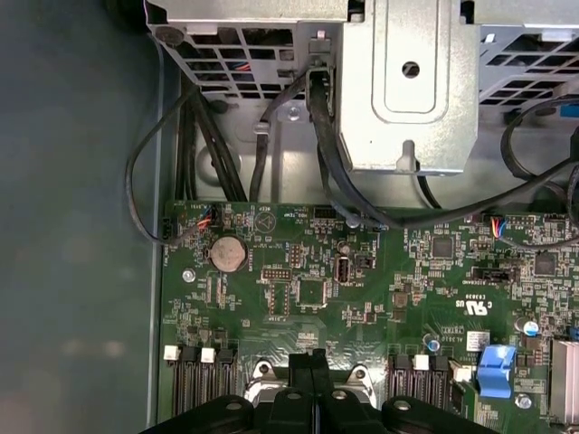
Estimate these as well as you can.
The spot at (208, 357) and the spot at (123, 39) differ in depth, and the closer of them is the spot at (123, 39).
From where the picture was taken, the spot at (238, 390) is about 0.209 m away.
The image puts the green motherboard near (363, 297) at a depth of 0.207 m.
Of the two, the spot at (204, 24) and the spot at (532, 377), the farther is the spot at (532, 377).
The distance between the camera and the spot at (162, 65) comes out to 0.204 m.
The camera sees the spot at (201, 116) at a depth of 0.216 m.
